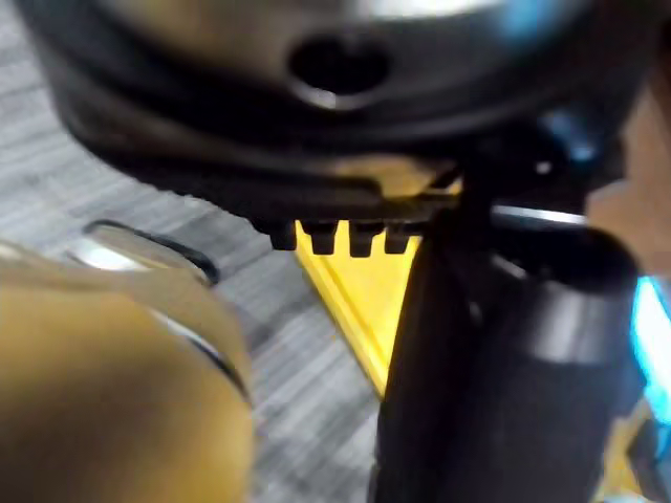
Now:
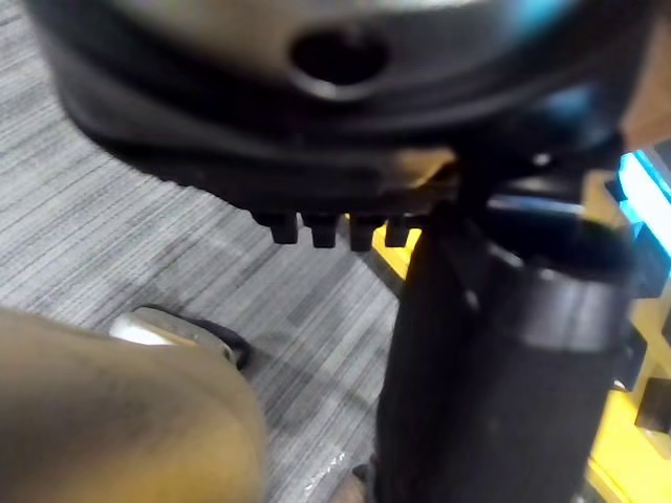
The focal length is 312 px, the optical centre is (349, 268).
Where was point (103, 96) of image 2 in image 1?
moved
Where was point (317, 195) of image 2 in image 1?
on the gripper
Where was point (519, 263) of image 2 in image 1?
on the gripper
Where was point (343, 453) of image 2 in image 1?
out of view
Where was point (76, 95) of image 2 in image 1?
on the gripper
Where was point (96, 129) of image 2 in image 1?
on the gripper
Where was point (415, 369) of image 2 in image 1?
on the gripper
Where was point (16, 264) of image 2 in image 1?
out of view
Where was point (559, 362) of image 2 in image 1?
on the gripper
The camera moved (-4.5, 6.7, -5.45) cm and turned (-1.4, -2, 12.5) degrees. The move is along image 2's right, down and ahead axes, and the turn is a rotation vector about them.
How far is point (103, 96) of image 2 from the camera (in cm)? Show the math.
Match in image 1: it moved, so can't triangulate
Depth ≈ 4.3 cm
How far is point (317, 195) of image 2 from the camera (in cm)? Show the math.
Match in image 1: it moves with the camera, so can't triangulate
Depth ≈ 6.0 cm
